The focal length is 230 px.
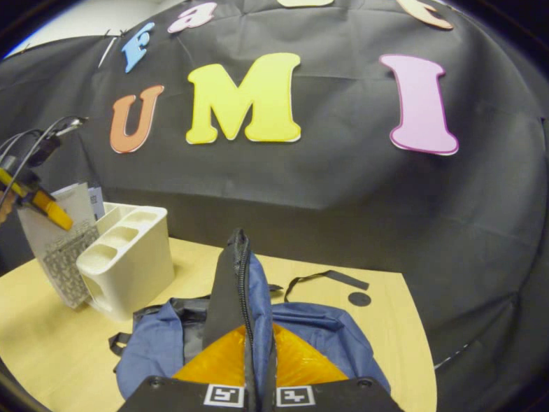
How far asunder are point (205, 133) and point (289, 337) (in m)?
0.629

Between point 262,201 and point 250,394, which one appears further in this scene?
point 262,201

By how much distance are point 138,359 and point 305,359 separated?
0.294 m

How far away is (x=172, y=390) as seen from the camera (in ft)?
0.162

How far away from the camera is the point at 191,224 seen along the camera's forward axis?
690 mm

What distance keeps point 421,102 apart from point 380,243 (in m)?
0.404

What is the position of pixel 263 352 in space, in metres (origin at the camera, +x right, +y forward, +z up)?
(-0.004, 0.094, -0.083)

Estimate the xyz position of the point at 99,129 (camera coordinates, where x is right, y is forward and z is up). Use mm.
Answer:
(-796, 795, 466)

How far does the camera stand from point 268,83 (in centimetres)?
52.8

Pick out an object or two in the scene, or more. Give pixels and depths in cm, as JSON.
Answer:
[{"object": "schoolbag", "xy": [303, 324], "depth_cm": 32.0}]

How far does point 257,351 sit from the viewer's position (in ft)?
0.310

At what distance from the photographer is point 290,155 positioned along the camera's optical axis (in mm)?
539

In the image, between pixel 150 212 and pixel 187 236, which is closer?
pixel 150 212

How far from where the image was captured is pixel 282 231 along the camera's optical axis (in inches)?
23.39

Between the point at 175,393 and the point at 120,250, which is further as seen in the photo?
the point at 120,250

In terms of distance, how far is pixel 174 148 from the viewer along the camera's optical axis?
25.81 inches

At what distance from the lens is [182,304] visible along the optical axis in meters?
0.342

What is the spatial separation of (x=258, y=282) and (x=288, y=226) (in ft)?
1.442
